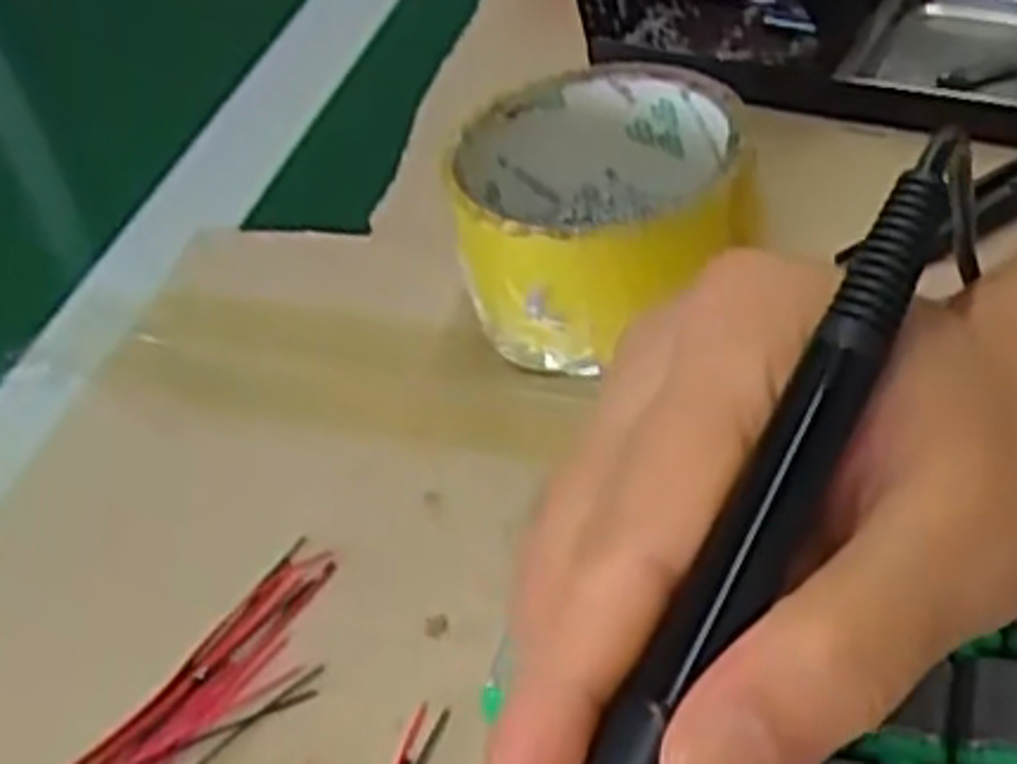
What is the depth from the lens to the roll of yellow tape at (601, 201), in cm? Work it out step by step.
Opposite edges: (453, 218), (760, 218)
True size across the view ≈ 8.7 cm
Size in pixels = 760 - 453 = 307 px
Focal length ≈ 1330 px
Distance from the camera = focal length * true size / size in pixels = 1330 * 8.7 / 307 = 37.7 cm
